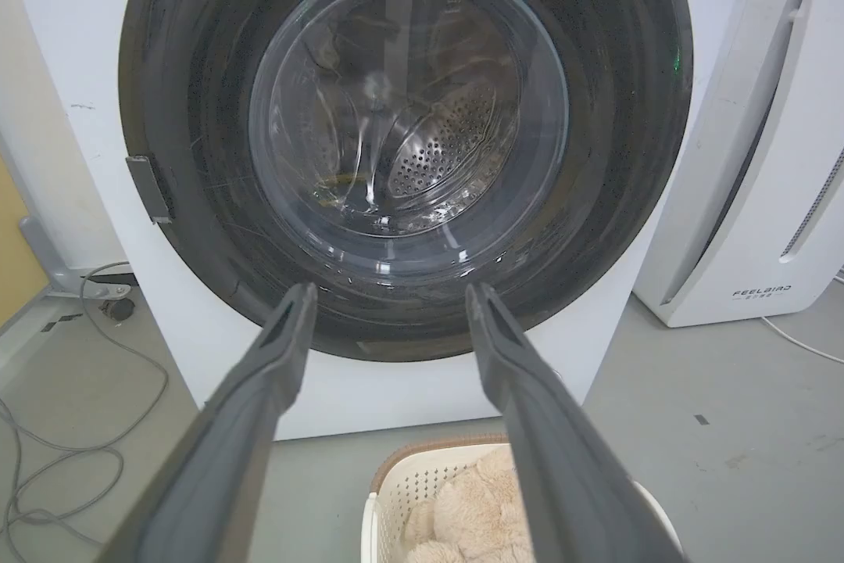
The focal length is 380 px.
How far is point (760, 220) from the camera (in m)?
0.67
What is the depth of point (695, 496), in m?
0.56
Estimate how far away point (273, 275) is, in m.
0.40
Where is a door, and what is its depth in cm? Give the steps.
Pixel: (606, 156)
Edges: (156, 181), (666, 181)
Span in the image = 666 - 156 = 510 px
Physical span ~ 46.6 cm
Distance from the camera = focal length * physical span / span in the image = 380 * 46.6 / 510 = 34.7 cm
